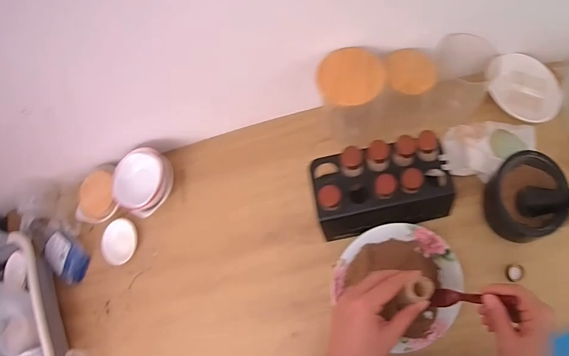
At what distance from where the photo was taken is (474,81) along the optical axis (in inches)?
21.20

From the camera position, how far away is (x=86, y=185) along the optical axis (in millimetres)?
679

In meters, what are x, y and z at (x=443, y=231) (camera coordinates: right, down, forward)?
(0.261, 0.088, 0.570)

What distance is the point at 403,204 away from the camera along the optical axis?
20.34 inches

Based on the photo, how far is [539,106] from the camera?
541 millimetres

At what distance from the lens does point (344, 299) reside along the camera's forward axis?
1.249ft

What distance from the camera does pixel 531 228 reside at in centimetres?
46.8

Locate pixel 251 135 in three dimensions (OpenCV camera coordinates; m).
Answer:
(-0.063, -0.079, 0.700)

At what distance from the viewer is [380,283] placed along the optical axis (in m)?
0.39

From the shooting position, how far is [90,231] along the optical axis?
724mm

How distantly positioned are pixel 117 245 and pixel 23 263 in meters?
0.23

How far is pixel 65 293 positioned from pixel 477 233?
832 millimetres

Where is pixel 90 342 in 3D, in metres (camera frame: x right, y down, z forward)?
(-0.407, 0.326, 0.632)

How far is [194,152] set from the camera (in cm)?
71.8

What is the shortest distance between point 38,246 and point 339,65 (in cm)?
74.7
